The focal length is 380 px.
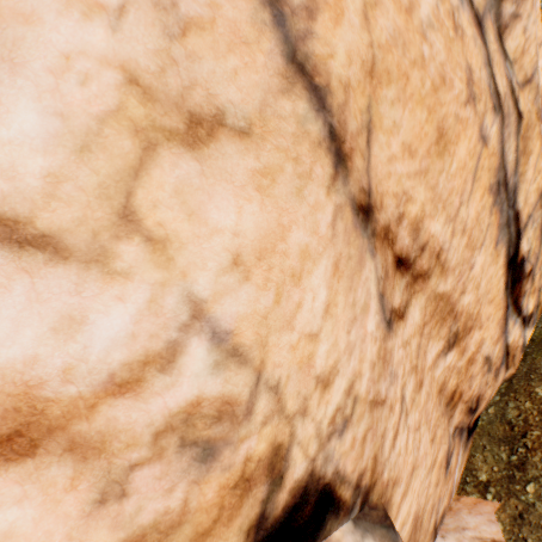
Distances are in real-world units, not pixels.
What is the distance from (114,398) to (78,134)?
4.08 ft

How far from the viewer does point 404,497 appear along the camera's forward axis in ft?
14.9

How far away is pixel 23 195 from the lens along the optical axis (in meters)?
1.69

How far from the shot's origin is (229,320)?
217 centimetres

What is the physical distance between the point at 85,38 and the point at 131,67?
0.22 m

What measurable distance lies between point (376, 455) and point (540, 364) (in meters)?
8.47

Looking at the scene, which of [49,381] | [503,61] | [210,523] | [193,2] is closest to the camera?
[49,381]

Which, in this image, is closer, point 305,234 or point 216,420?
point 216,420

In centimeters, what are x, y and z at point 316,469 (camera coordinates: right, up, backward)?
(35, -151, -279)

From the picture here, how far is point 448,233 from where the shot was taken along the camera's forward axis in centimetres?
501

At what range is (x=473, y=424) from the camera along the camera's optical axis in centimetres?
873

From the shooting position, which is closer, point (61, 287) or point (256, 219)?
point (61, 287)

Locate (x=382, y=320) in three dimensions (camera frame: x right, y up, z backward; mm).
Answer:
(1106, -499, -3717)

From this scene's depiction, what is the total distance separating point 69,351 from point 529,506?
928cm

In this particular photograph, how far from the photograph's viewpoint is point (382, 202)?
3.66 m

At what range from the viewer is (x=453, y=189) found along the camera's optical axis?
192 inches

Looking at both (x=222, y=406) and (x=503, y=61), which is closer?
(x=222, y=406)

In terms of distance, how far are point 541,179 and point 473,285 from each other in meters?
3.88

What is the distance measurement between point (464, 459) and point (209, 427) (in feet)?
28.9

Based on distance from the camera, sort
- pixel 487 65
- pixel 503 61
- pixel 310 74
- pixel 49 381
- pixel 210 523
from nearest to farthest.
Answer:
pixel 49 381 < pixel 210 523 < pixel 310 74 < pixel 487 65 < pixel 503 61

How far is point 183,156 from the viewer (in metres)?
2.12

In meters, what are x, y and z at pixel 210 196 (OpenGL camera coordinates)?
(-0.34, 0.41, -2.19)

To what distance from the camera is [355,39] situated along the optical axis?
3038 mm
